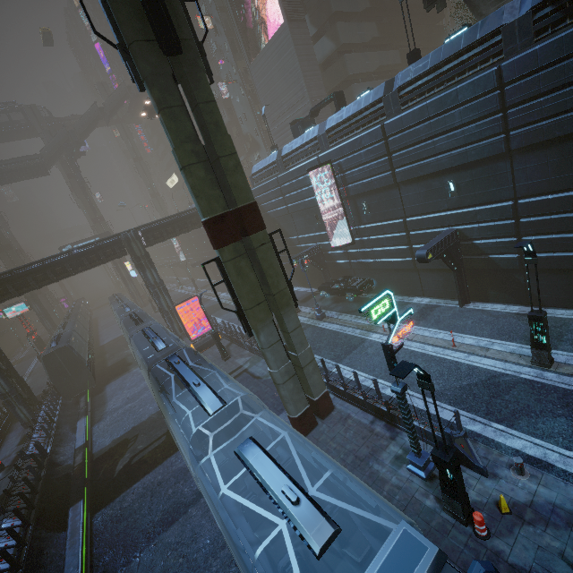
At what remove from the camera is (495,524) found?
7848 millimetres

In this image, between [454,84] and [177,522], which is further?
[454,84]

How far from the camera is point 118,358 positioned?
3578cm

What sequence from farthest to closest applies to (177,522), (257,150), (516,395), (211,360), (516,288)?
1. (257,150)
2. (211,360)
3. (516,288)
4. (177,522)
5. (516,395)

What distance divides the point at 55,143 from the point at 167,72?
190 ft

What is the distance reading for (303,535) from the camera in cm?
506

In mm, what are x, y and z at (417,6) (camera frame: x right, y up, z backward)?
(17783, 37933, -38844)

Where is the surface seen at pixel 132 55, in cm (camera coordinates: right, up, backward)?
(-461, 693, -861)

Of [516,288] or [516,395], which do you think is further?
[516,288]

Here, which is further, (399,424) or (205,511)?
(205,511)

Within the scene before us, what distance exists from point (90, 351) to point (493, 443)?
128 ft

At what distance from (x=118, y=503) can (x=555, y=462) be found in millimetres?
18568

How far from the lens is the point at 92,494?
51.7 ft

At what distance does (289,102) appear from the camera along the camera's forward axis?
36281mm

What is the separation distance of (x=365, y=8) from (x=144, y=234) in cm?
3569

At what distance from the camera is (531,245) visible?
10227mm

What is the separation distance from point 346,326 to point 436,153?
1206 centimetres

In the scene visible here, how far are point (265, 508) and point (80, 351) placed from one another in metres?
33.9

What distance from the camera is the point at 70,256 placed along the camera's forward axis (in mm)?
24219

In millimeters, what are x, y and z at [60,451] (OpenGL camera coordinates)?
(-15633, -11423, -19812)

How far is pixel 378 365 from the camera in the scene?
615 inches

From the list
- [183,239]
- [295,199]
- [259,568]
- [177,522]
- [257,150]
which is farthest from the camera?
[183,239]

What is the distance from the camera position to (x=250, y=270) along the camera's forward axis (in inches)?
429
